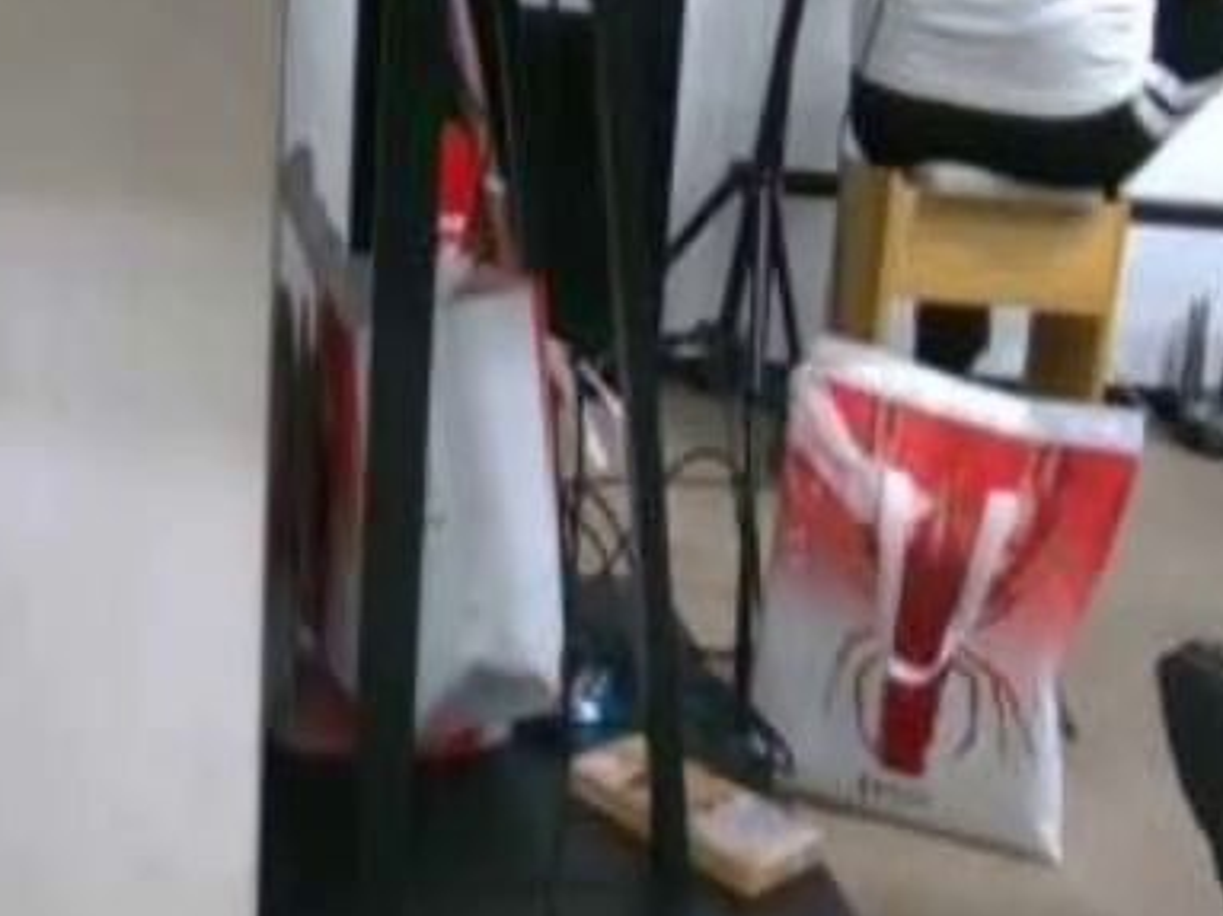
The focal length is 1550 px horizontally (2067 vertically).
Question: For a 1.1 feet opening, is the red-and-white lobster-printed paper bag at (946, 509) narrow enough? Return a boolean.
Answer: true

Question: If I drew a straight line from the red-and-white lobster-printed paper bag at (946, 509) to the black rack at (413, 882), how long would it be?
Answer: 1.9 feet

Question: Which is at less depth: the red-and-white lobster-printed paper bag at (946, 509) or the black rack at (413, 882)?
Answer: the black rack

